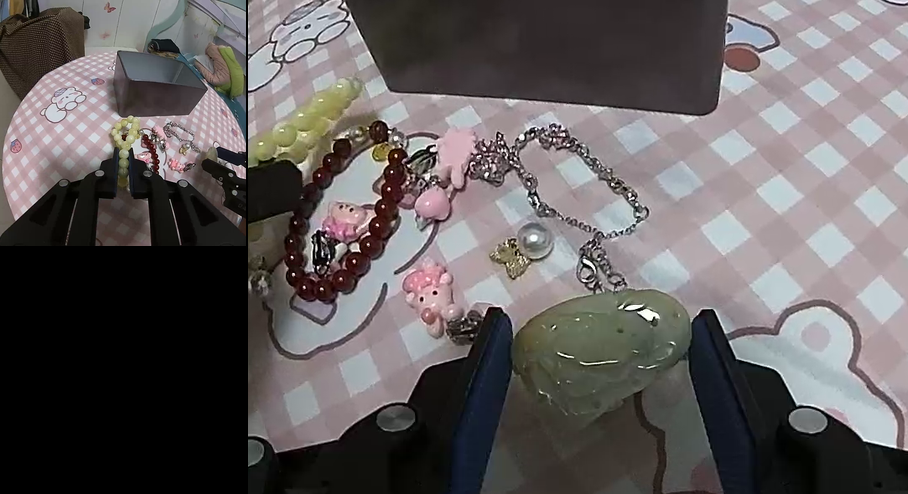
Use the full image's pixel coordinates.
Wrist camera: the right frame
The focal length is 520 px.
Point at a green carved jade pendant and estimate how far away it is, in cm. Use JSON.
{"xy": [600, 348], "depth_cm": 11.7}
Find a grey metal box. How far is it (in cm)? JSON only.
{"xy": [550, 17], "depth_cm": 16.2}
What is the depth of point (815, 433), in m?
0.072
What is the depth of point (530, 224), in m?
0.156
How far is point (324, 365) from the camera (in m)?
0.143
